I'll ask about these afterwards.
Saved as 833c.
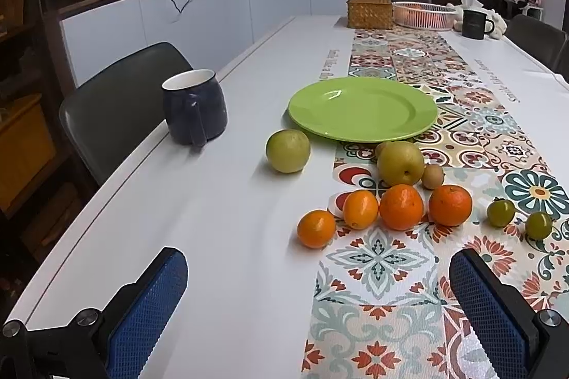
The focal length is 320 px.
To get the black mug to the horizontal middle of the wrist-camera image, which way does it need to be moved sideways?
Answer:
Right
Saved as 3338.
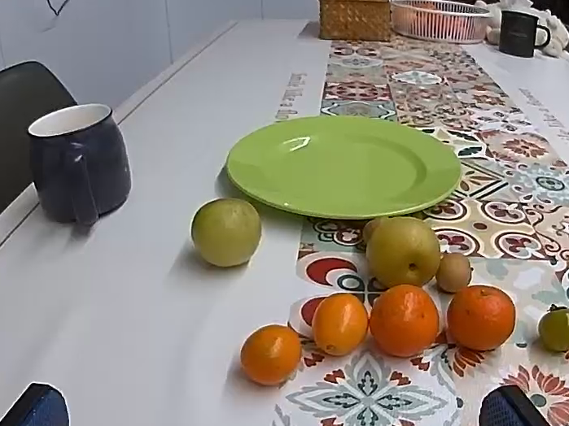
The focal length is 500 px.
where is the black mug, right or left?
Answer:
Left
